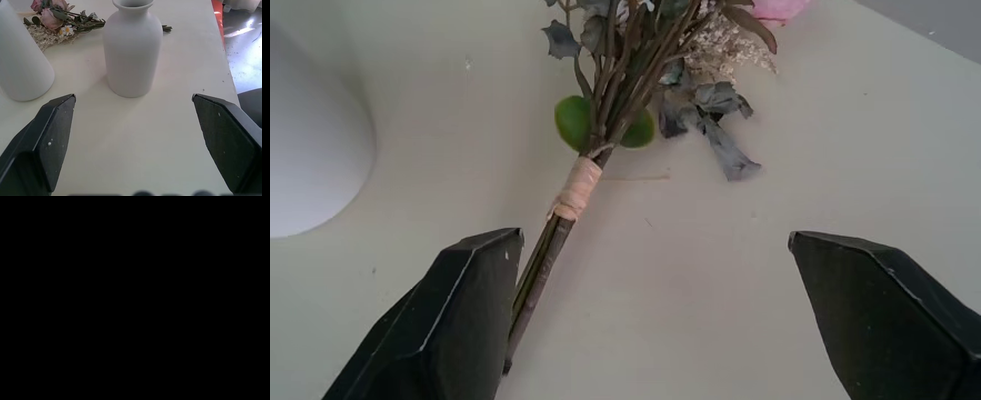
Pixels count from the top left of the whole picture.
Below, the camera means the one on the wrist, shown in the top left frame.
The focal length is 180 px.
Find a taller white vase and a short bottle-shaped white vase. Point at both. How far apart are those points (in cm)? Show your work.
Taller white vase: at (7, 46), depth ≈ 21.0 cm
Short bottle-shaped white vase: at (132, 46), depth ≈ 19.9 cm
Offset in the image plane ≈ 14.6 cm
Depth offset = 21.0 - 19.9 = 1.1 cm
Total distance = √(offset in the image plane² + depth offset²) = √(14.6² + 1.1²) = 14.6 cm
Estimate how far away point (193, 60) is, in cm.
31.3
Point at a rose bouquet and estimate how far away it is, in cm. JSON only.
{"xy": [60, 19], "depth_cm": 32.1}
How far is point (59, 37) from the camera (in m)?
0.341
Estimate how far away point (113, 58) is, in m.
0.218
